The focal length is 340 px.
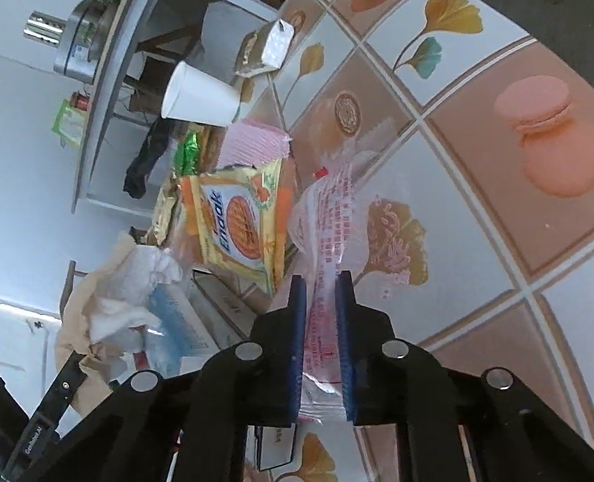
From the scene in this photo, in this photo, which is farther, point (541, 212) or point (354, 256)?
point (354, 256)

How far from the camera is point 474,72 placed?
136 mm

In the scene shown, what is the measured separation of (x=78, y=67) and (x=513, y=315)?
1257 mm

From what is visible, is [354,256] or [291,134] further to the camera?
[291,134]

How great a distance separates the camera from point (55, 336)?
170.1 centimetres

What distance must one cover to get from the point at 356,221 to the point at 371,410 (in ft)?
0.414

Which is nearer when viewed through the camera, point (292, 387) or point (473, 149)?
point (292, 387)

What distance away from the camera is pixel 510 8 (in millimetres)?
544

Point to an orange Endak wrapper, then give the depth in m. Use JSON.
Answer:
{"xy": [239, 218], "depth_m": 0.230}

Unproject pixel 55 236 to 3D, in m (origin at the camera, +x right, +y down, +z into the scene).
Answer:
(-1.502, 0.018, 1.744)

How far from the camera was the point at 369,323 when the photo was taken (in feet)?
0.312

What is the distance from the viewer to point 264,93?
1.119ft

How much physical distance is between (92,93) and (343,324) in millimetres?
1020

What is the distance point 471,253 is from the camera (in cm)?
12.3

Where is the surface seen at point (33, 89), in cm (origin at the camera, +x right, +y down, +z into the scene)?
(-205.1, -106.5, 184.2)

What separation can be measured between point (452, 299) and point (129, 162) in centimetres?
194.3

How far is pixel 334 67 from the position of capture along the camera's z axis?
236 mm

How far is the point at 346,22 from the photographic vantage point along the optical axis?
236 mm
